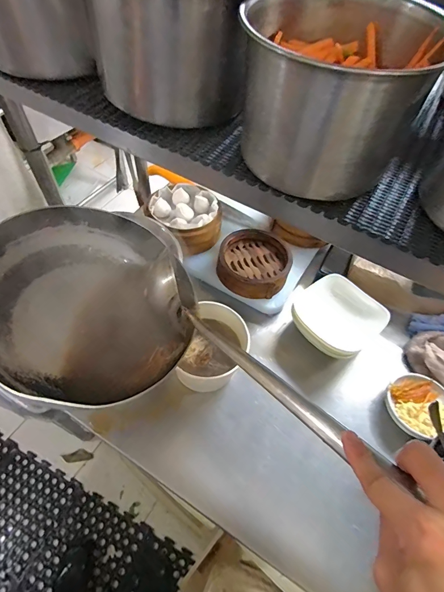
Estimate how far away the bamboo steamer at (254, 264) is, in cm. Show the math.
Edge pixels: (216, 263), (292, 263)
True span ≈ 15.7 cm
Span in pixels = 292 - 216 = 76 px
Focal length ≈ 340 px
Distance from the camera = focal length · true span / span in pixels = 340 · 15.7 / 76 = 70.2 cm
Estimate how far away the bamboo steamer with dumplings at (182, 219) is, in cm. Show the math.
Edge pixels: (158, 190), (214, 246)
True span ≈ 17.4 cm
Span in pixels = √((214 - 158)² + (246 - 190)²) = 79 px
Distance from the camera = focal length · true span / span in pixels = 340 · 17.4 / 79 = 74.9 cm
